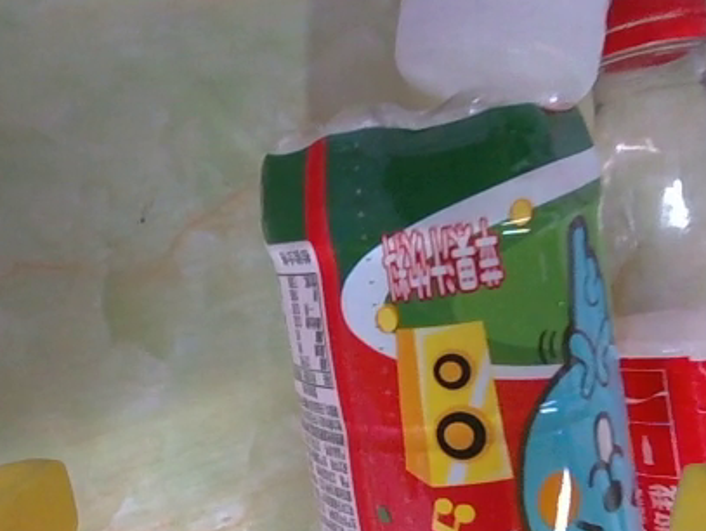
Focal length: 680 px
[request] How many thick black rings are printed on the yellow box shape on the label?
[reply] Two
[request] Where along the depth axis is the surface at (160, 514), counting from the camera (cm)? Digits only.
[reply] 14.1
[request] What depth would a depth sensor at the camera report for the surface at (73, 99) (cm)? Digits only.
[reply] 13.4
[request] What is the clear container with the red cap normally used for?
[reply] It is normally used for holding a drink.
[request] Which object has the greater depth, the green-label bottle at pixel (450, 398) or the surface at (26, 394)?
[reply] surface at (26, 394)
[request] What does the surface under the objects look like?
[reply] It is a pale green surface with a marble-like pattern and faint brownish veins.
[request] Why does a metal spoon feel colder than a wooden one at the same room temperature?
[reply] Metal conducts heat away from your hand faster than wood does.
